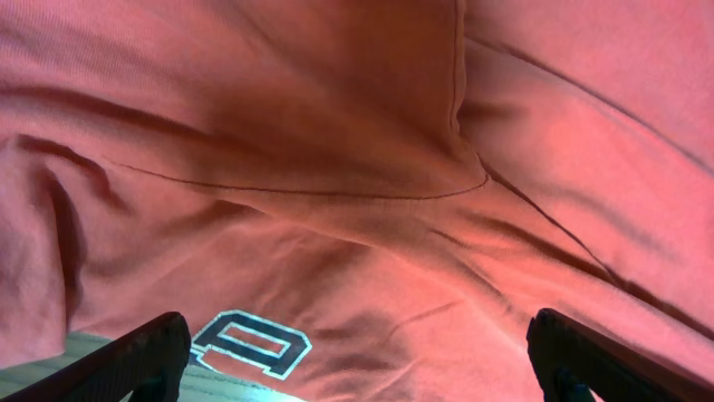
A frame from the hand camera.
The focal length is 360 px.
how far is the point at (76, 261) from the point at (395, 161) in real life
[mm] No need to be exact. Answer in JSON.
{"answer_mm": 145}
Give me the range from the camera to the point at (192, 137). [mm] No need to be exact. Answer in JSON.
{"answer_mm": 153}
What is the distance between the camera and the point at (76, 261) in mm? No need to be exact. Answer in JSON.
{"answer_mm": 153}
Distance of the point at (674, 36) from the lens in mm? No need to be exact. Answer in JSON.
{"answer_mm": 180}
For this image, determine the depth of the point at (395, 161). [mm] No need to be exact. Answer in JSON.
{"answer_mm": 166}
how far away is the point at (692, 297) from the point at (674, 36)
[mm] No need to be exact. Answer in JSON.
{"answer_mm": 138}
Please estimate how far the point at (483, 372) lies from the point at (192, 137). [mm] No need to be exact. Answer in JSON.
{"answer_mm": 179}
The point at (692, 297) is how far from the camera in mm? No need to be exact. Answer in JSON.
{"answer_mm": 196}
